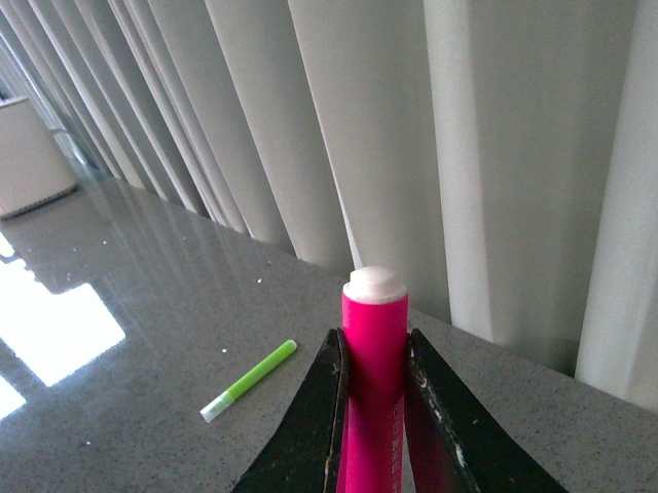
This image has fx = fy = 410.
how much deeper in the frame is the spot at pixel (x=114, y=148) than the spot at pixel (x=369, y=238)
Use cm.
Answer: by 62.9 cm
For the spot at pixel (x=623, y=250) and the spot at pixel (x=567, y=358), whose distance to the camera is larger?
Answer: The spot at pixel (x=567, y=358) is further away.
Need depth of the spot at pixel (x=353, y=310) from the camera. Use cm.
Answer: 8.9 cm.
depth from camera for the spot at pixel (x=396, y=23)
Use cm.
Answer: Approximately 34.9 cm.
